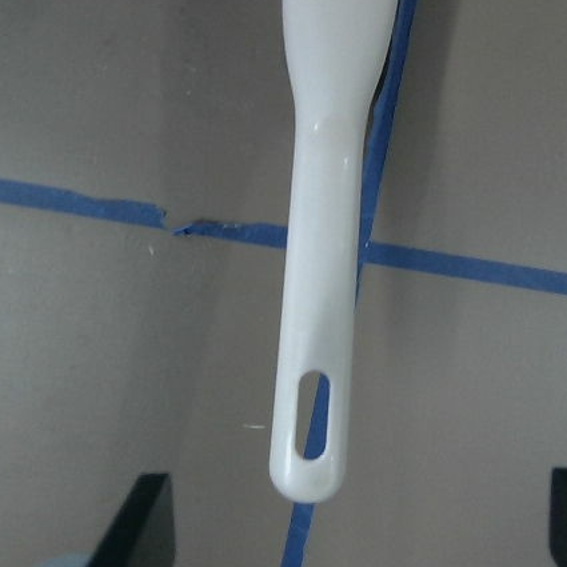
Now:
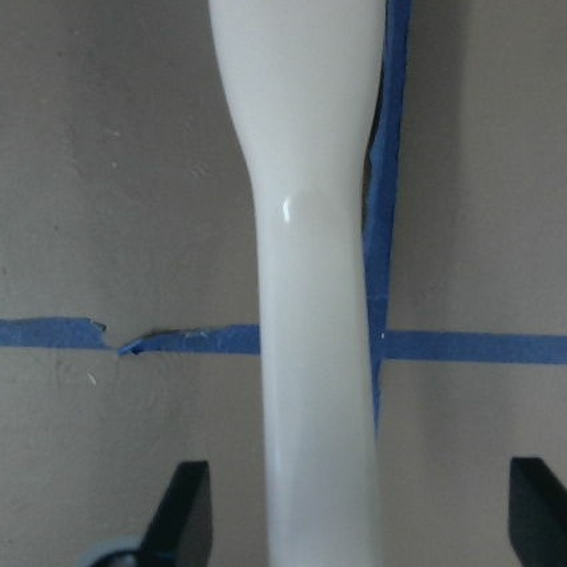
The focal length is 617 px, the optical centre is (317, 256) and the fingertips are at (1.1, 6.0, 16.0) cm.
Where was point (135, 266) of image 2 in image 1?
[193, 169]
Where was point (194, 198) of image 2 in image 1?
[243, 124]
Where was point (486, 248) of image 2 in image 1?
[449, 189]
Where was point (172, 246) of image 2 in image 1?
[222, 158]
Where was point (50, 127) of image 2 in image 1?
[146, 59]
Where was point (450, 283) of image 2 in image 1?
[420, 212]
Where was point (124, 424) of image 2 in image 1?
[169, 287]
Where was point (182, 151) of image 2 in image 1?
[238, 89]
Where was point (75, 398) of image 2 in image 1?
[136, 263]
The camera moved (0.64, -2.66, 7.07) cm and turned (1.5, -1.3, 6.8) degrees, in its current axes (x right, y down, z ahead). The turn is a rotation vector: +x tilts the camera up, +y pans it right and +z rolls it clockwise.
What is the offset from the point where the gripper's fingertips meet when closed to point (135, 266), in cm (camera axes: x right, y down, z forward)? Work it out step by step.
In image 1: (193, 169)
Lens distortion: small
Without the rotation = (193, 169) rotated by (-1.5, 1.3, -6.8) degrees = (199, 200)
Shift in y = 200 - 266 = -66 px
Pixels from centre = 200 - 256 = -56 px
Depth = (focal length · move down - pixels from centre · move ahead) / shift = (617 · (-2.66) - (-56) · 7.07) / (-66) = (-1641.22 - (-395.92)) / (-66) = -1245.3 / (-66) = 18.9 cm
Right of the camera = (x - centre x) · depth / focal length = (135 - 317) · 18.9 / 617 = -5.6 cm
Down from the camera = (y - centre y) · depth / focal length = (266 - 256) · 18.9 / 617 = 0.3 cm
Offset = (right, down, depth) - fingertips = (-5.6, 0.3, 18.9) - (1.1, 6.0, 16.0) = (-6.7, -5.7, 2.9) cm
If I closed now, would that point be between the fingertips? no
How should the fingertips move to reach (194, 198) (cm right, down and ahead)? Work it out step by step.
In image 1: (243, 124)
Lens distortion: small
Without the rotation = (243, 124) rotated by (-1.5, 1.3, -6.8) degrees = (243, 150)
Shift in x = 243 - 194 = 49 px
Pixels from centre = 243 - 317 = -74 px
Depth = (focal length · move right - pixels from centre · move ahead) / shift = (617 · 0.64 - (-74) · 7.07) / 49 = (394.88 - (-523.18)) / 49 = 918.06 / 49 = 18.7 cm
Right of the camera = (x - centre x) · depth / focal length = (194 - 317) · 18.7 / 617 = -3.7 cm
Down from the camera = (y - centre y) · depth / focal length = (198 - 256) · 18.7 / 617 = -1.8 cm
Offset = (right, down, depth) - fingertips = (-3.7, -1.8, 18.7) - (1.1, 6.0, 16.0) = (-4.8, -7.8, 2.7) cm
If I closed now, would that point be between the fingertips? no
